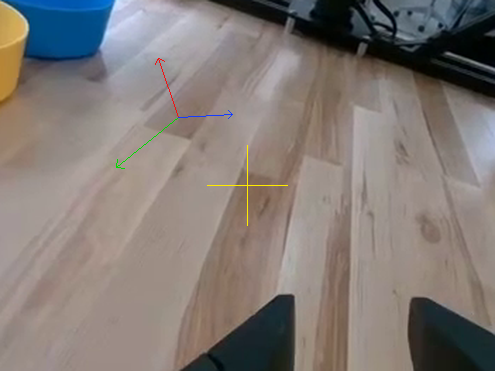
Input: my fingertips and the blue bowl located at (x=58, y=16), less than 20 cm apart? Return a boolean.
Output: False
